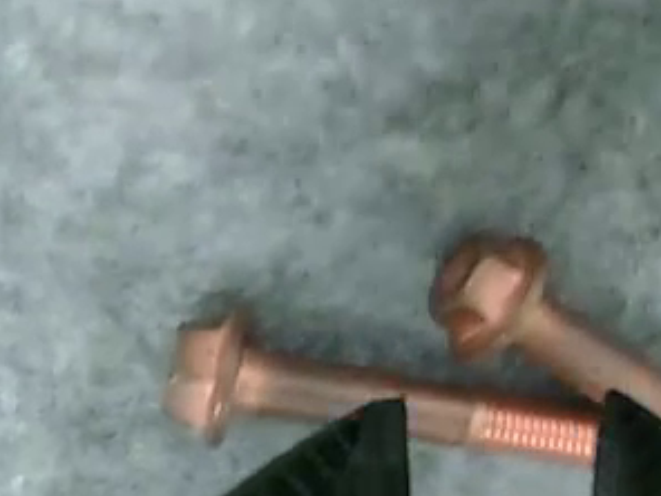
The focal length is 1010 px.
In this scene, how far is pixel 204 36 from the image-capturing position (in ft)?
0.48

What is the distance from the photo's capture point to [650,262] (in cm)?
15.3

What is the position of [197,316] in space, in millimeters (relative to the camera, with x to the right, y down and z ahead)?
(-20, 10, 159)

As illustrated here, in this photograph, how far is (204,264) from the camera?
0.16 metres

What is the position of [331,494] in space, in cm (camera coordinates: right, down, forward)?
(0.0, 2.8, 11.3)

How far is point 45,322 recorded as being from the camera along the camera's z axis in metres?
0.16

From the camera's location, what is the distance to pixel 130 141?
150 mm

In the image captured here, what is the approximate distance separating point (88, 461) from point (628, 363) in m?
0.09

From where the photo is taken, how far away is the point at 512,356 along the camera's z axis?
159mm

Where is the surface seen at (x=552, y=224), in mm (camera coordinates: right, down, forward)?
(34, -4, 152)

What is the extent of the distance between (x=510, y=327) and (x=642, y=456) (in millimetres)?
43

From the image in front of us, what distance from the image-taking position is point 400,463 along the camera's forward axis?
0.12 metres

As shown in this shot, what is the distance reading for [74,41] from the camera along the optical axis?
14.6 cm

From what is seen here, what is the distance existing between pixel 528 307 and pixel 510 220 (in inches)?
0.68

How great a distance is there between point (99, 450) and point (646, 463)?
0.318 ft

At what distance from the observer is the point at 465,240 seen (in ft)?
0.50

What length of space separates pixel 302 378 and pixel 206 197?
0.03 meters

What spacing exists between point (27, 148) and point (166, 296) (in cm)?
2.9
